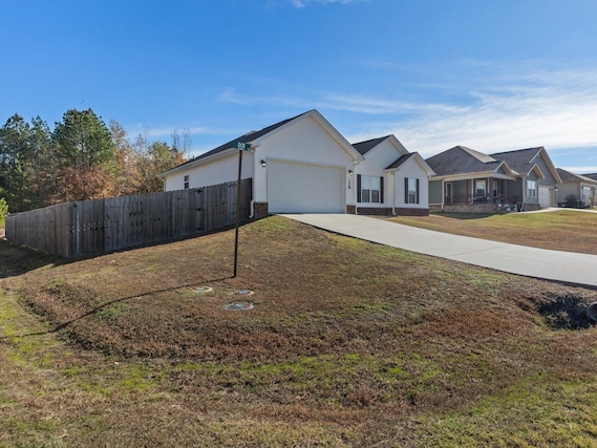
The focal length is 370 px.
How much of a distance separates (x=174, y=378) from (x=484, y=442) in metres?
3.00

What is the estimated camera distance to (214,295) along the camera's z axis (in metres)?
6.39

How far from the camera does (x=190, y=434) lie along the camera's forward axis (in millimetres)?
2925

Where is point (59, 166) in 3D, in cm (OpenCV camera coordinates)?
(-2161, -521, 3328)

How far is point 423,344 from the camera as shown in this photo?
177 inches

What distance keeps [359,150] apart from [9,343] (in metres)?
20.1

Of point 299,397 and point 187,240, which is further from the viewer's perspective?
point 187,240

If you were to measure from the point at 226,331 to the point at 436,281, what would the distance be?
12.7ft

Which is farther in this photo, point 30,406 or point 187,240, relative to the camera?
point 187,240

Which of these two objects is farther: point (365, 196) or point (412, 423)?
point (365, 196)

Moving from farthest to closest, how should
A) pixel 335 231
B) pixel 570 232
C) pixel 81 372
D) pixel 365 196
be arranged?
1. pixel 365 196
2. pixel 570 232
3. pixel 335 231
4. pixel 81 372

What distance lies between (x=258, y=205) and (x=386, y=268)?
27.9ft

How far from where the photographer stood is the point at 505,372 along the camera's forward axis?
3.85 metres

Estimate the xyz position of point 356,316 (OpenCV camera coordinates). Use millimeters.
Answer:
(830, 1328, 5292)

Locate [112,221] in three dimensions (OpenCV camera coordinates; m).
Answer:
(-6.52, -0.07, 12.93)

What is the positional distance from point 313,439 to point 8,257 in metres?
17.5

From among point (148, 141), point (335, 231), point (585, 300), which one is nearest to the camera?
point (585, 300)

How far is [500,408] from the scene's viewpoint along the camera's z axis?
3.21 m

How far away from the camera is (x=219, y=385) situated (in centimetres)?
382

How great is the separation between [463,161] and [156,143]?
29.1m

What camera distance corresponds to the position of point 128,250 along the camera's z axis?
11.9 meters

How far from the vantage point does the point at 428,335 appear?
4724 mm

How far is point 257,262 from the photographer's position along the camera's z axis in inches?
333
